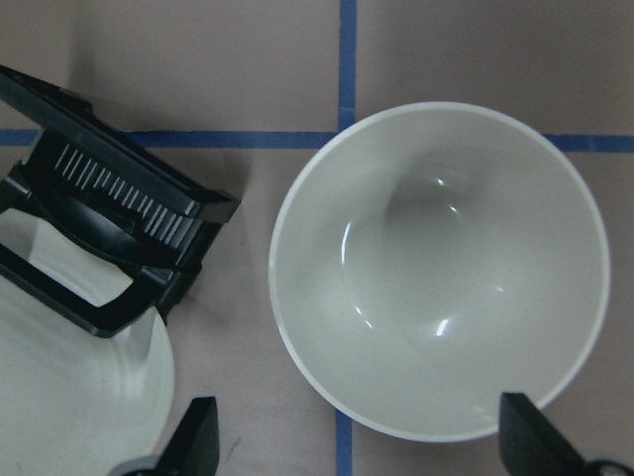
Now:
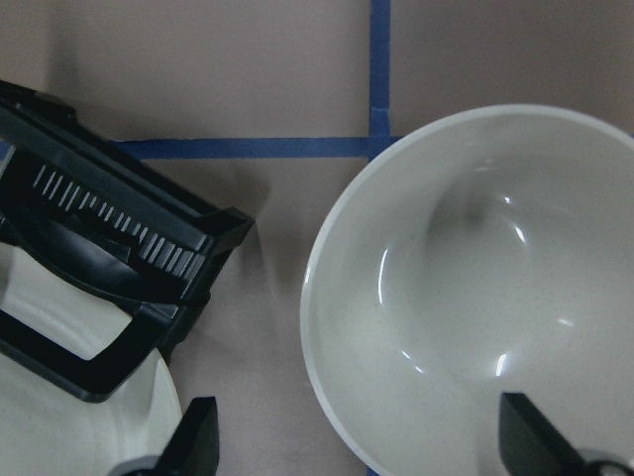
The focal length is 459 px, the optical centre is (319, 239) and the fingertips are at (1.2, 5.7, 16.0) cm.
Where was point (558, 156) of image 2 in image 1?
[482, 146]
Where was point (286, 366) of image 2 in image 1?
[266, 330]
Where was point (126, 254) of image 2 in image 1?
[131, 227]
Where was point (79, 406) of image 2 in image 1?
[89, 349]
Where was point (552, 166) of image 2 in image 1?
[480, 154]
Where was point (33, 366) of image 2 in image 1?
[53, 305]
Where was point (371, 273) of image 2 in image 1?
[338, 247]
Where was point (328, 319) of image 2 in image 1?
[297, 285]
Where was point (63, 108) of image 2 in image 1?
[82, 102]
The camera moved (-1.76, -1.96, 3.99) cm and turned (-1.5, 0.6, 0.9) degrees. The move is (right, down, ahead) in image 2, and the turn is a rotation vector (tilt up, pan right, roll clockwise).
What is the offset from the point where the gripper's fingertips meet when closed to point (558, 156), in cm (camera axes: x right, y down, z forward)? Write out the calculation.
Same point in image 1: (482, 146)
Lens distortion: small
Corrected for the turn = (482, 146) rotated by (1.5, -0.6, -0.9) degrees = (476, 131)
Parallax in x = 476 - 558 = -82 px
Pixels from centre = 476 - 319 = 157 px
Depth = (focal length * move right - pixels from centre * move ahead) / parallax = (459 * (-1.76) - 157 * 3.99) / (-82) = (-807.84 - 626.43) / (-82) = -1434.27 / (-82) = 17.5 cm
Right of the camera = (x - centre x) * depth / focal length = (558 - 319) * 17.5 / 459 = 9.1 cm
Down from the camera = (y - centre y) * depth / focal length = (156 - 239) * 17.5 / 459 = -3.2 cm
From the fingertips = (right, down, depth) - fingertips = (9.1, -3.2, 17.5) - (1.2, 5.7, 16.0) = (7.9, -8.9, 1.5) cm
Would closing now pinch that exact spot? no
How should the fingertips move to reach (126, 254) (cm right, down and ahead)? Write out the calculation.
Same point in image 1: (131, 227)
Lens distortion: small
Corrected for the turn = (131, 227) rotated by (1.5, -0.6, -0.9) degrees = (125, 218)
Parallax in y = 218 - 254 = -36 px
Pixels from centre = 218 - 239 = -21 px
Depth = (focal length * move down - pixels from centre * move ahead) / parallax = (459 * (-1.96) - (-21) * 3.99) / (-36) = (-899.64 - (-83.79)) / (-36) = -815.85 / (-36) = 22.7 cm
Right of the camera = (x - centre x) * depth / focal length = (126 - 319) * 22.7 / 459 = -9.5 cm
Down from the camera = (y - centre y) * depth / focal length = (254 - 239) * 22.7 / 459 = 0.7 cm
From the fingertips = (right, down, depth) - fingertips = (-9.5, 0.7, 22.7) - (1.2, 5.7, 16.0) = (-10.7, -5.0, 6.7) cm
Would closing now pinch that exact spot? no
